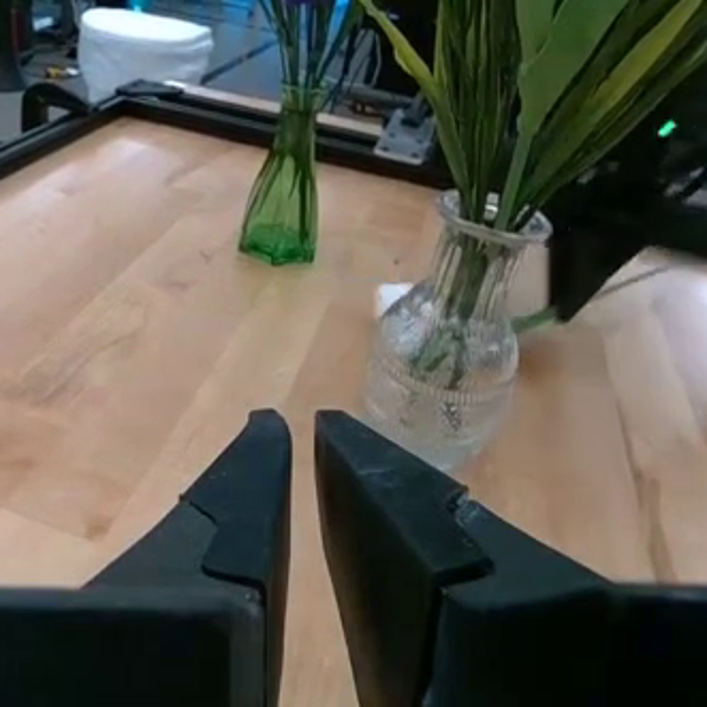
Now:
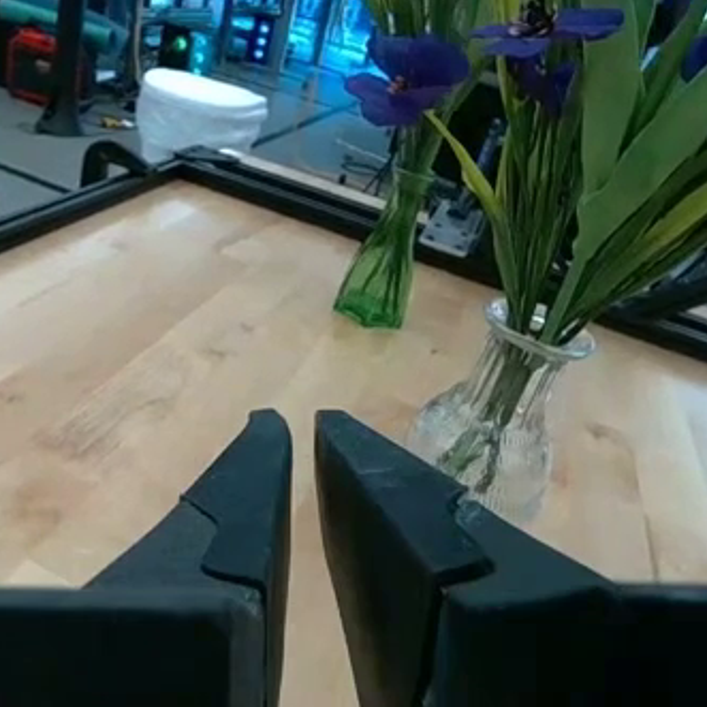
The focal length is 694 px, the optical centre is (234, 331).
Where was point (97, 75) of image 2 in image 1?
[34, 23]
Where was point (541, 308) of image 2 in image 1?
[493, 197]
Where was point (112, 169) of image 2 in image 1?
[52, 112]
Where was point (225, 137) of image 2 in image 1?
[172, 73]
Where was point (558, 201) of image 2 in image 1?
[500, 80]
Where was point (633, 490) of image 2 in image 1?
[603, 373]
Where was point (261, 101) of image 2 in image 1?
[205, 32]
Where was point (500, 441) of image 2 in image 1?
[465, 336]
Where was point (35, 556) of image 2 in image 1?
[9, 505]
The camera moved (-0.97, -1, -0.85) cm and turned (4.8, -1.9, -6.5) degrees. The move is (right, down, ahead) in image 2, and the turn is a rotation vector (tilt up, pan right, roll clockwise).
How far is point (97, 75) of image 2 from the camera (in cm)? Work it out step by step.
In image 1: (34, 23)
Lens distortion: small
Without the rotation = (34, 23) rotated by (-4.8, 1.9, 6.5) degrees = (96, 74)
Parallax in x = 96 - 97 = -1 px, too small to triangulate
Depth ≈ 430.7 cm
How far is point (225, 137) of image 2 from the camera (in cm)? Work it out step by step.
In image 1: (172, 73)
Lens distortion: small
Without the rotation = (172, 73) rotated by (-4.8, 1.9, 6.5) degrees = (222, 134)
Parallax in x = 222 - 225 = -3 px, too small to triangulate
Depth ≈ 250.1 cm
